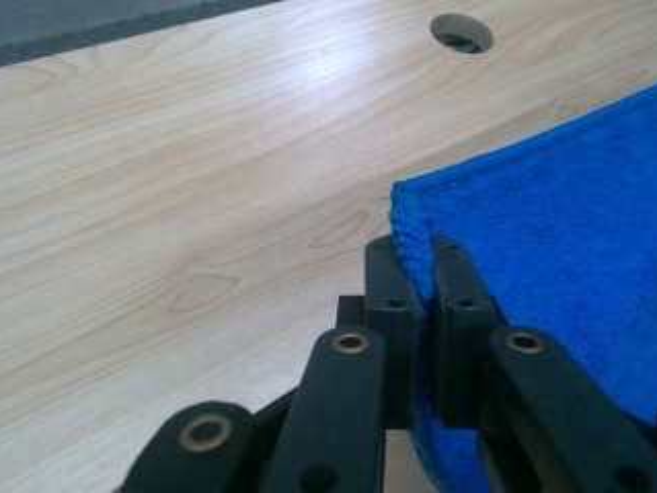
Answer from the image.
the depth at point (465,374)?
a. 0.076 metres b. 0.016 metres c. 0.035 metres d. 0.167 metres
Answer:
a.
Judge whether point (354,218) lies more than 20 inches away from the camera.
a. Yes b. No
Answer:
b.
